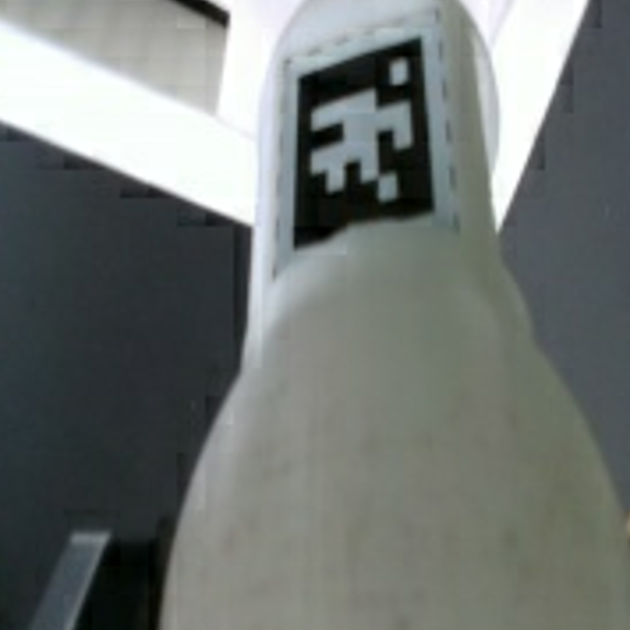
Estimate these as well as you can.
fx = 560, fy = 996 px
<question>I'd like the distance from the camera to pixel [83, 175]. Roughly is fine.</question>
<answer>About 218 mm</answer>
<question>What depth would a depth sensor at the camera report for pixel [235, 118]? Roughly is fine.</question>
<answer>About 168 mm</answer>
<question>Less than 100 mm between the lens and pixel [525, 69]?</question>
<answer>No</answer>
